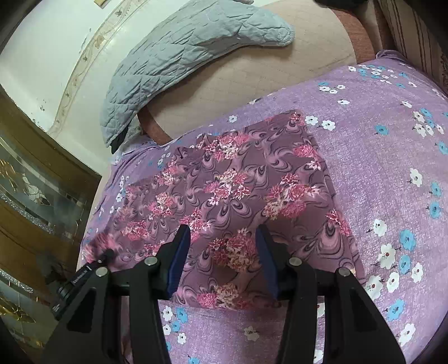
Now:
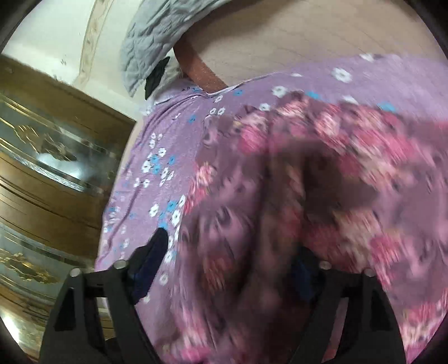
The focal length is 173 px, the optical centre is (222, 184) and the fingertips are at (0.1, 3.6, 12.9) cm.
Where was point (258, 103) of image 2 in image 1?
[189, 145]
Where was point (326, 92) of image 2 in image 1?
[222, 130]
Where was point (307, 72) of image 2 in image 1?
[217, 122]
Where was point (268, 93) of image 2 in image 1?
[194, 139]
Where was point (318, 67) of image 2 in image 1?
[222, 118]
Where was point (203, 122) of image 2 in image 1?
[158, 164]
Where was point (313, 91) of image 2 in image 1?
[216, 131]
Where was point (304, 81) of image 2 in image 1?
[213, 127]
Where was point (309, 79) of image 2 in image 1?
[216, 126]
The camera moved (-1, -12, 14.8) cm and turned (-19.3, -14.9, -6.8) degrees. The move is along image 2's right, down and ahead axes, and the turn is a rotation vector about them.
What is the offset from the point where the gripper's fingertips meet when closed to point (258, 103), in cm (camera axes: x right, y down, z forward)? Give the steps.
Match in image 1: (189, 145)
Lens distortion: too large to triangulate
Depth by eye: about 23.1 cm
Right of the camera: about 5.3 cm
Down from the camera: about -11.9 cm
From the fingertips = (right, down, depth) - fingertips = (5.3, -11.9, 23.1) - (0.1, 3.6, 12.9) = (5.2, -15.5, 10.2) cm
Would the fingertips close on that exact spot? no
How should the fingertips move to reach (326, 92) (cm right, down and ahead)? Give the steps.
Match in image 1: (222, 130)
Lens distortion: too large to triangulate
Depth by eye: about 15.5 cm
Right of the camera: about 12.4 cm
Down from the camera: about -10.9 cm
From the fingertips = (right, down, depth) - fingertips = (12.4, -10.9, 15.5) - (0.1, 3.6, 12.9) = (12.3, -14.5, 2.6) cm
Would the fingertips close on that exact spot? no
